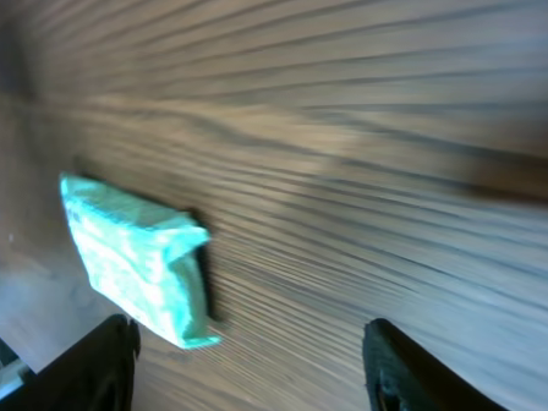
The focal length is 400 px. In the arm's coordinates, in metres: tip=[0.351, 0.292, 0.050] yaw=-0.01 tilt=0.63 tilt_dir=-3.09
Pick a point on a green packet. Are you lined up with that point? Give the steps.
Green packet: pixel (138, 237)
Spot straight below the gripper: (360, 232)
Offset right in the picture ≈ -0.096 m
Offset up in the picture ≈ -0.029 m
Picture right, in the arm's axes = (cos(yaw), sin(yaw)) = (cos(-0.01), sin(-0.01)) = (1.000, -0.010)
Picture up, in the arm's axes = (-sin(yaw), cos(yaw)) = (0.010, 1.000)
Move = offset right × picture right + offset up × picture up = -0.096 × (1.000, -0.010) + (-0.029) × (0.010, 1.000) = (-0.096, -0.028) m
New position = tip + move = (0.351, 0.292) + (-0.096, -0.028) = (0.255, 0.264) m
Distance to move = √((-0.096)² + (-0.028)²) = 0.100 m
Lined up (within 0.02 m)? 0.100 ≥ 0.02, so no
